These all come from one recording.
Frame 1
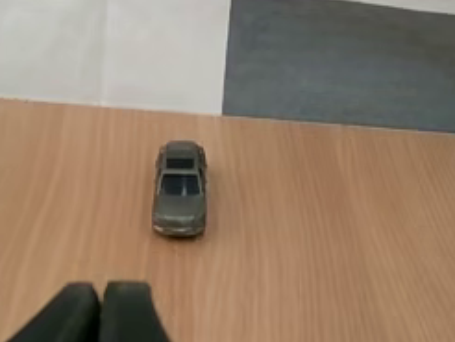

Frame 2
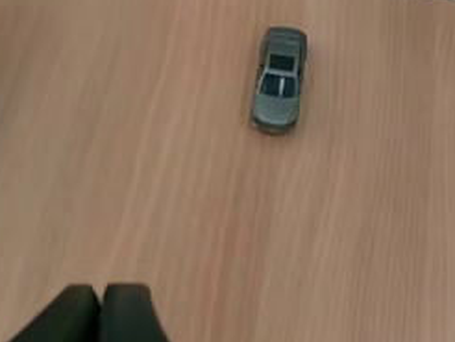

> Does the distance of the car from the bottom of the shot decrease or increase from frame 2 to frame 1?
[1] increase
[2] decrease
[2] decrease
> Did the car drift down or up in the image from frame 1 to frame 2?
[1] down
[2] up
[2] up
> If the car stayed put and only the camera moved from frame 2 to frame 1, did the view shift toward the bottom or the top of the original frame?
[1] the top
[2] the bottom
[1] the top
